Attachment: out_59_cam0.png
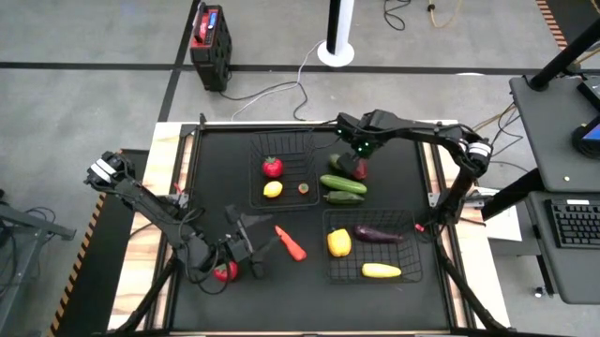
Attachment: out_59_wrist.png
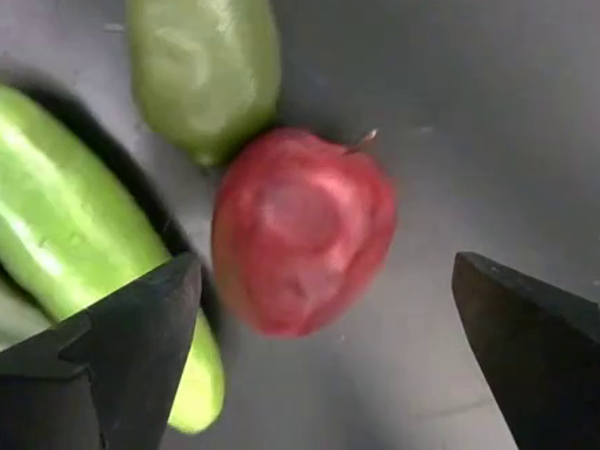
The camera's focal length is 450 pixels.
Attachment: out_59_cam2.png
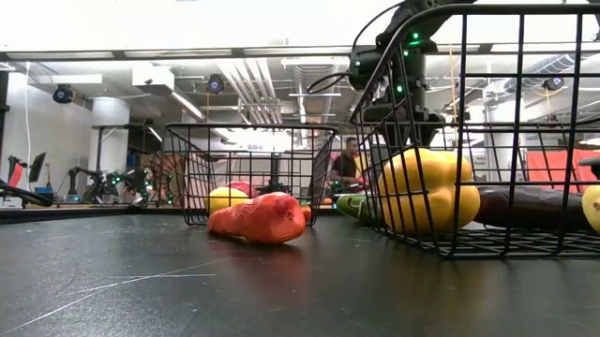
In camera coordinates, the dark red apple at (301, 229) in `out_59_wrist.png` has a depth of 15.1 centimetres.
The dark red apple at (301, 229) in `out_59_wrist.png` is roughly 6.5 centimetres across.
